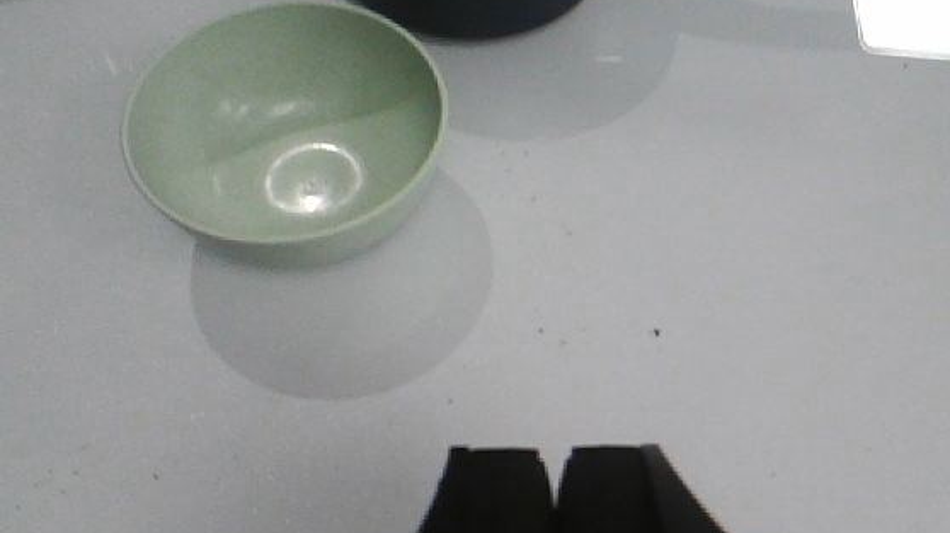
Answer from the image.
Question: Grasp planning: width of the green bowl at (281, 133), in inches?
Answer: 5.2 in

